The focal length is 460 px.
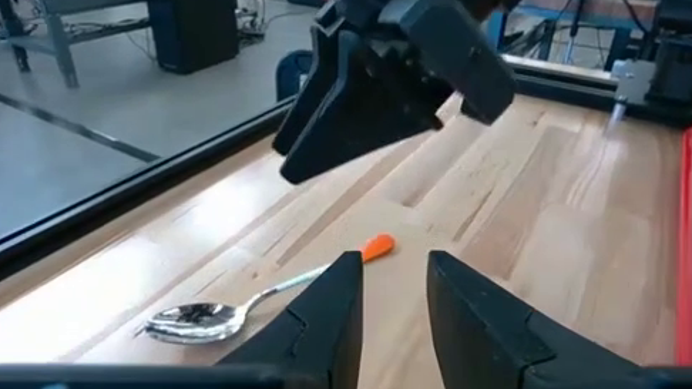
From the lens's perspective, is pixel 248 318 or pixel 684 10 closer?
pixel 248 318

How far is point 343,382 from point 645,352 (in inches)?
10.44

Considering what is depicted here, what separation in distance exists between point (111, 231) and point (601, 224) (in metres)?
0.38

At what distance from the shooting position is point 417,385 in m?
0.24

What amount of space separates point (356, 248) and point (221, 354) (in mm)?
121

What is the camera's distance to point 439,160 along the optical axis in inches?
17.92

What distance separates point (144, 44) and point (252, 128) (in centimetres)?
386.7

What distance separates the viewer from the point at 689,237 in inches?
12.38

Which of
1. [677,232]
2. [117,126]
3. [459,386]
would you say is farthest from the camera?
[117,126]

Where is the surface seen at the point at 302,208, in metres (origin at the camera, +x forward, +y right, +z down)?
(0.380, -0.035, 0.012)

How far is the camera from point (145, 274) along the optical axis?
31.3 cm

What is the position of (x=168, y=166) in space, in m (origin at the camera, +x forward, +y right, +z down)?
(0.406, -0.154, -0.025)

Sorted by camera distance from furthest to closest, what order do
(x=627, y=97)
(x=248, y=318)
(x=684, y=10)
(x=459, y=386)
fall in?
(x=627, y=97) → (x=684, y=10) → (x=248, y=318) → (x=459, y=386)

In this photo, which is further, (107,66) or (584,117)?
(107,66)

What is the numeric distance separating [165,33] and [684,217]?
3.49 meters

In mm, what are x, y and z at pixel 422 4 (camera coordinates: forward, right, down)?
(161, 27, -66)

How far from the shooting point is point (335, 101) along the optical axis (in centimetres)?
21.4

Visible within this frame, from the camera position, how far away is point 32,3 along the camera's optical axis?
3.03 metres

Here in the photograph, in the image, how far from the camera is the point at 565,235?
35.1 centimetres

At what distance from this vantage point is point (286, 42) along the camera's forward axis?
4.04 meters

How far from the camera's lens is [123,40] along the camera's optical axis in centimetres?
395.2

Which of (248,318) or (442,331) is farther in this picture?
(248,318)

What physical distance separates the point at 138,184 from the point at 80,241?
63mm
